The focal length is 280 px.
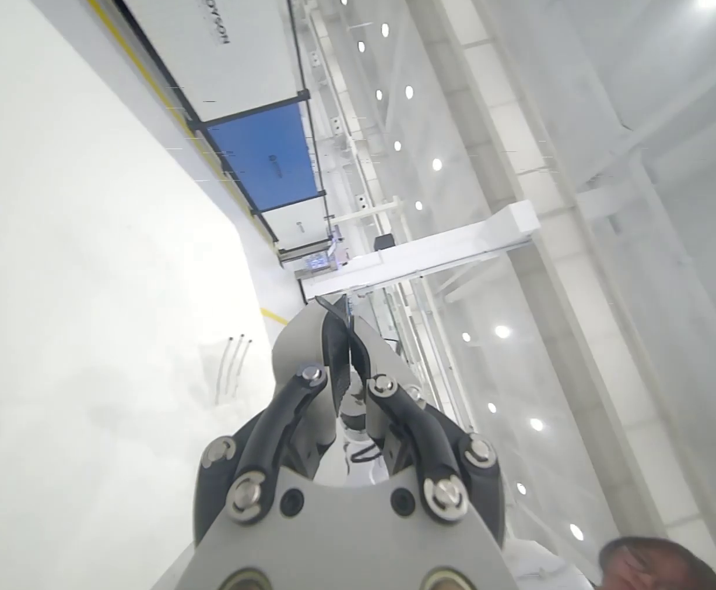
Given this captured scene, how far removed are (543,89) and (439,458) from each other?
4.02 meters

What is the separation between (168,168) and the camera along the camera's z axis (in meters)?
0.45

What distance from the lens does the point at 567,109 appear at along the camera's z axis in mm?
2735

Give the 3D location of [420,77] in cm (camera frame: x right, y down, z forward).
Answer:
(89.3, -316.0, 410.3)

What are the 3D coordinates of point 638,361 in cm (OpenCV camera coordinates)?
(268.1, 62.9, 253.9)

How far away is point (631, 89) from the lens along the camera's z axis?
220.0 centimetres

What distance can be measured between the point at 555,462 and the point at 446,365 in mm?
2168

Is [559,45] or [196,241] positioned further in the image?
[559,45]

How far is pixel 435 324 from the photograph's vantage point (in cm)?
521.7

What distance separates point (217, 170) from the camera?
8.381 feet

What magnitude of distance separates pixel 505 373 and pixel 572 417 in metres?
0.99

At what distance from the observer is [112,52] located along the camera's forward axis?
1.30m

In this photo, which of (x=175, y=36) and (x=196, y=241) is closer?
(x=196, y=241)

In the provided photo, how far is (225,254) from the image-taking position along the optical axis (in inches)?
23.96

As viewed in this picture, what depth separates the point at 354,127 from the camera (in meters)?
5.24

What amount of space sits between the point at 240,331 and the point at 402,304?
199.86 inches

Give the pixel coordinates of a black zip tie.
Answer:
(332, 309)

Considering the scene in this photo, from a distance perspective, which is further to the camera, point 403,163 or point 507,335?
point 403,163
